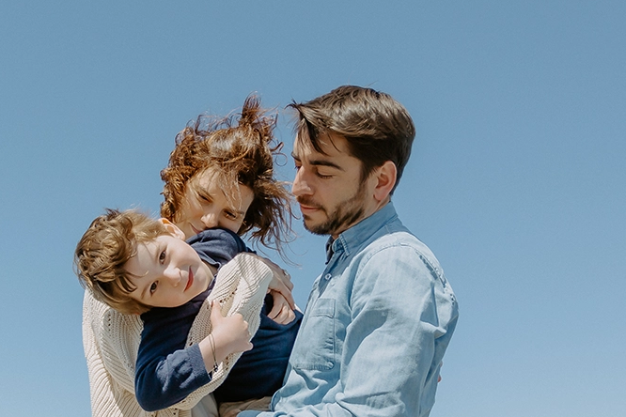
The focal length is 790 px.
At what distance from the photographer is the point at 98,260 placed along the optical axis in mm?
1826

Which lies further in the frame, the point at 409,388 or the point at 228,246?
the point at 228,246

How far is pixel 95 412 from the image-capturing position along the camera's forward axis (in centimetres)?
193

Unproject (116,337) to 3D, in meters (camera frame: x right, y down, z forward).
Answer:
(-0.49, 0.32, 1.92)

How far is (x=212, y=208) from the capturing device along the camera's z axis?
7.21ft

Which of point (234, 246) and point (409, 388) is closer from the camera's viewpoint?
point (409, 388)

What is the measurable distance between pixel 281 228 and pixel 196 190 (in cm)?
32

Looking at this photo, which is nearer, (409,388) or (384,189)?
(409,388)

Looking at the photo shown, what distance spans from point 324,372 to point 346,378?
5.3 inches

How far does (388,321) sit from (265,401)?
1.62ft

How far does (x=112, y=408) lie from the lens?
1.89 meters

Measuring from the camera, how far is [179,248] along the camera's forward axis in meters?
1.93

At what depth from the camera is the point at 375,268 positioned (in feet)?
5.89

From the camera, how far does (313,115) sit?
6.42 ft

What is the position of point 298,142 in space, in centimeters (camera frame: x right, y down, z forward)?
(-4, -16, 203)

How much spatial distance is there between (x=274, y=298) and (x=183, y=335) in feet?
1.16

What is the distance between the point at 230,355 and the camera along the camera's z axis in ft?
5.98

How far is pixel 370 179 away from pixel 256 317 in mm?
441

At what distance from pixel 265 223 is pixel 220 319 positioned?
54 cm

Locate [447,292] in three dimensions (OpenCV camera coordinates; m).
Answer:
(0.29, 0.19, 1.85)

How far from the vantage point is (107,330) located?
1917 millimetres
